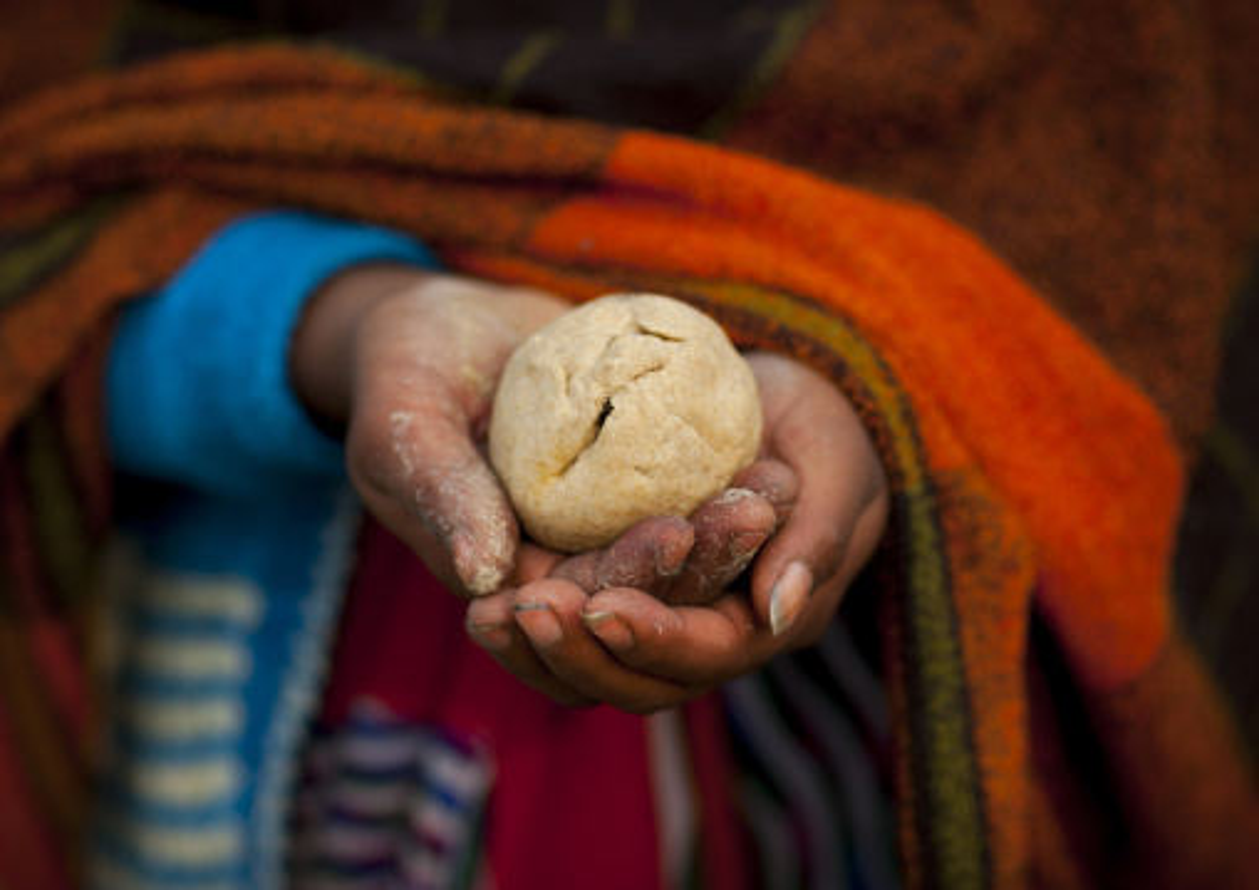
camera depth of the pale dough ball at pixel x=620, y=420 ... 35 centimeters
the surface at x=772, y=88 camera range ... 47 centimeters
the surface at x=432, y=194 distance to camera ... 46 centimeters
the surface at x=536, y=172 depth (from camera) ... 44 centimeters
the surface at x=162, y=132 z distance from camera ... 47 centimeters
